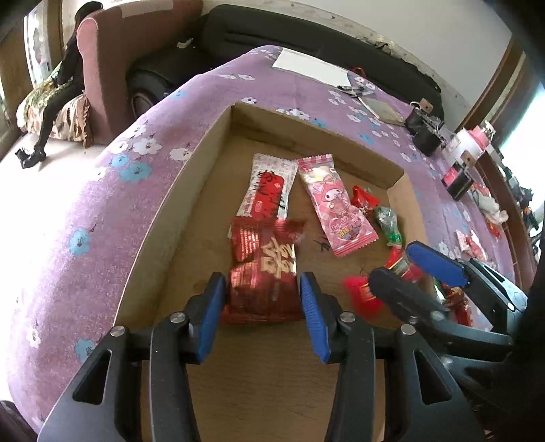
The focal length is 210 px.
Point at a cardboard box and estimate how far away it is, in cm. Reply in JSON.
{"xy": [262, 386], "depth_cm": 10.0}
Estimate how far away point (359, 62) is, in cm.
94.4
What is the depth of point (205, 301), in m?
0.088
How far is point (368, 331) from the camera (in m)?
0.065
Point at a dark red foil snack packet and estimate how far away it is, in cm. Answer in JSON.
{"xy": [264, 293], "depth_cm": 11.1}
